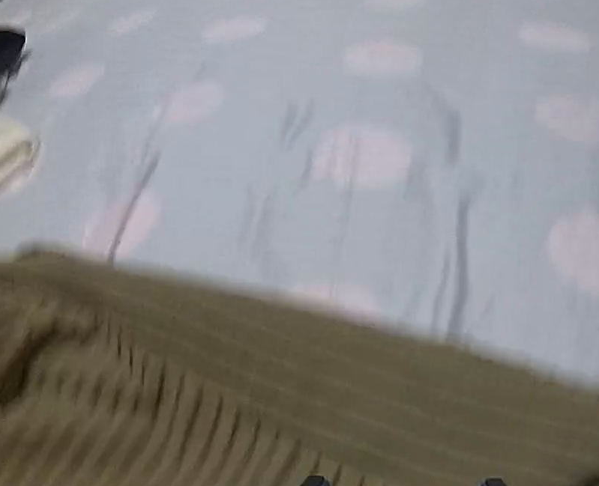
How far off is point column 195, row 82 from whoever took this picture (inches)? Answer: 19.6 inches
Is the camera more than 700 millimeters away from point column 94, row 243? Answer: no
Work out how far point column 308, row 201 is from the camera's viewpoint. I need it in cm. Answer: 36.3 centimeters
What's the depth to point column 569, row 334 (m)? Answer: 0.269 meters
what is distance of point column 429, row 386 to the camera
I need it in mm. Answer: 236 millimeters
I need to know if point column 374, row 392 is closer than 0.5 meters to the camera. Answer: yes
